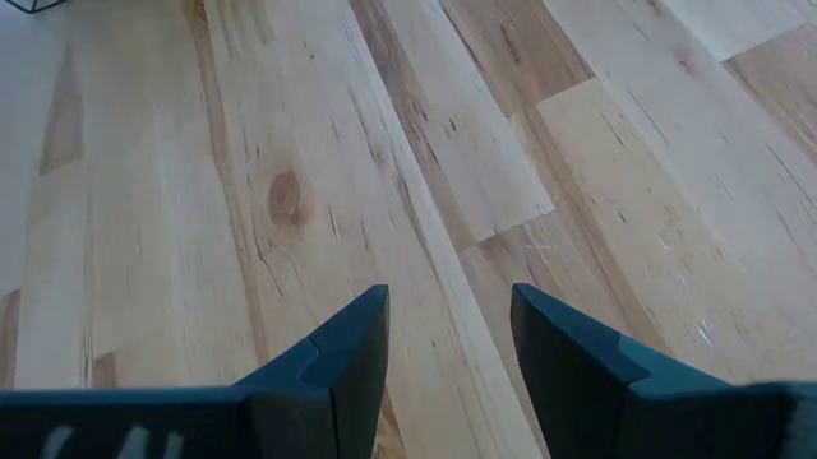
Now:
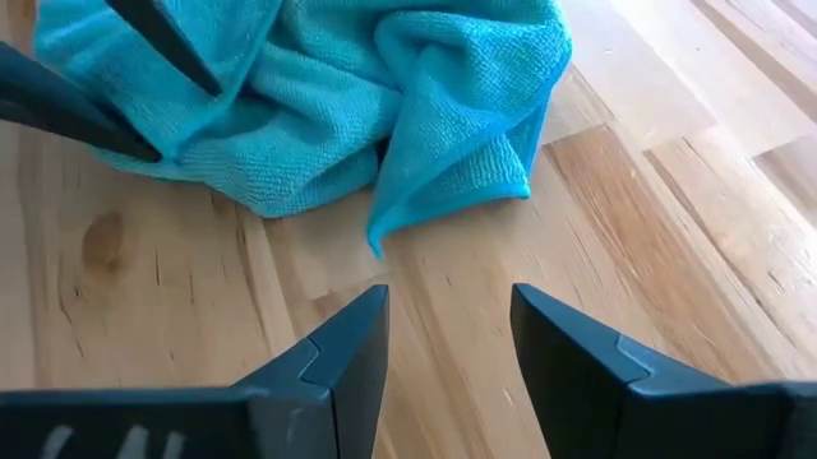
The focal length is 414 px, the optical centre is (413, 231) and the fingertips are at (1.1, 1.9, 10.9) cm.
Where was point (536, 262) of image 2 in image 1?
[726, 190]
